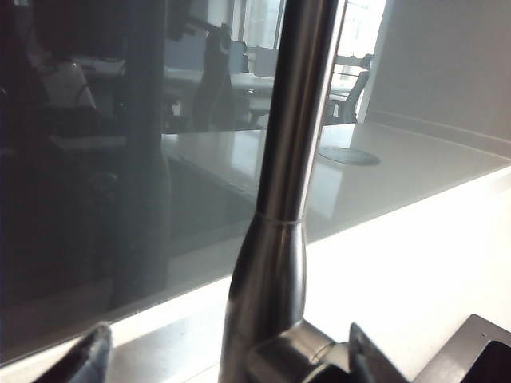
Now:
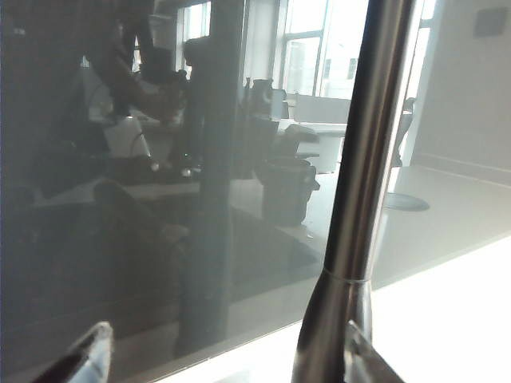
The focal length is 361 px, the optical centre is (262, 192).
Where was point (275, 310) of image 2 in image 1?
[220, 262]
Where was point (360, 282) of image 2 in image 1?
[293, 223]
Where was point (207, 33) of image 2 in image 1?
out of view
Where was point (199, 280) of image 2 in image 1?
[131, 228]
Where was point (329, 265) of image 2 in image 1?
[261, 207]
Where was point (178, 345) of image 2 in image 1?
[111, 296]
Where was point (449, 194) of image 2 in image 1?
[402, 151]
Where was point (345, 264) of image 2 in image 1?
[278, 206]
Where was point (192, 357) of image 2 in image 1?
[127, 308]
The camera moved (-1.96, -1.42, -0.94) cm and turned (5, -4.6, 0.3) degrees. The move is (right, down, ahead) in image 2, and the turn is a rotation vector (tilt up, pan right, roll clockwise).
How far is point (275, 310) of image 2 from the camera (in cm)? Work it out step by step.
In image 1: (220, 262)
Lens distortion: small
Corrected for the turn = (220, 262) rotated by (-5, 4.6, -0.3) degrees = (249, 295)
Disparity in x = 249 − 275 = -26 px
Pixels from centre = 249 − 262 = -13 px
Depth = (focal length × move right − pixels from centre × move ahead) / disparity = (361 × (-1.96) − (-13) × (-0.94)) / (-26) = (-707.56 − 12.22) / (-26) = -719.78 / (-26) = 27.7 cm
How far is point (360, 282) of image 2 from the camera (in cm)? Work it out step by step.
In image 1: (293, 223)
Lens distortion: small
Corrected for the turn = (293, 223) rotated by (-5, 4.6, -0.3) degrees = (323, 255)
Disparity in x = 323 − 360 = -37 px
Pixels from centre = 323 − 262 = 61 px
Depth = (focal length × move right − pixels from centre × move ahead) / disparity = (361 × (-1.96) − 61 × (-0.94)) / (-37) = (-707.56 − (-57.34)) / (-37) = -650.22 / (-37) = 17.6 cm
